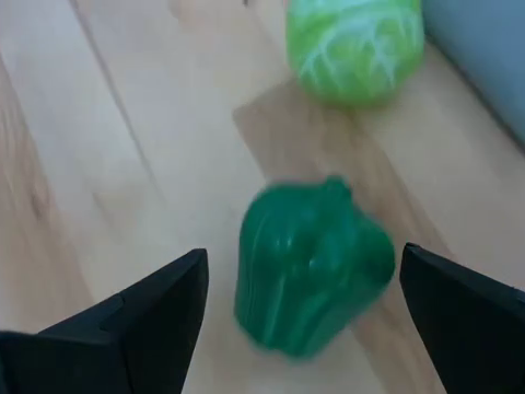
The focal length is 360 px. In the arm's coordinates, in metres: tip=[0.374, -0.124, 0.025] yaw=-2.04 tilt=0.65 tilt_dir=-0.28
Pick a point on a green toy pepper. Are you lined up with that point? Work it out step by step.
Green toy pepper: pixel (315, 247)
Where the gripper would land if lowered vertically: (301, 262)
Gap right in the image ≈ 0.005 m
Gap up in the image ≈ 0.004 m
Image right, in the arm's axes = (cos(yaw), sin(yaw)) = (cos(-2.04), sin(-2.04)) = (-0.452, -0.892)
Image up, in the arm's axes = (-sin(yaw), cos(yaw)) = (0.892, -0.452)
Move = gap right × image right + gap up × image up = 0.005 × (-0.452, -0.892) + 0.004 × (0.892, -0.452) = (0.001, -0.006) m
Goal = tip + move = (0.374, -0.124) + (0.001, -0.006) = (0.375, -0.130) m
Distance to move = √(0.001² + (-0.006)²) = 0.006 m
Lined up (within 0.02 m)? 0.006 < 0.02, so yes
